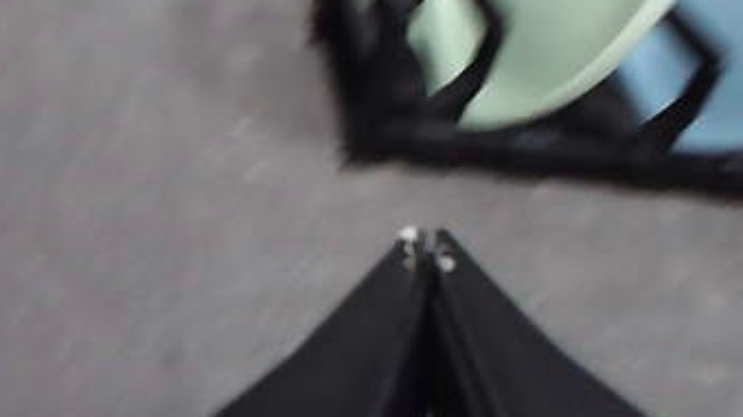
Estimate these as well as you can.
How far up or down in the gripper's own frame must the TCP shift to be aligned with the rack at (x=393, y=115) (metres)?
The gripper should go 0.109 metres down.
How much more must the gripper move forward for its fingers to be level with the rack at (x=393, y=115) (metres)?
About 0.301 metres, forward only.
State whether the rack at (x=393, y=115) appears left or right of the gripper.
Confirmed: left.
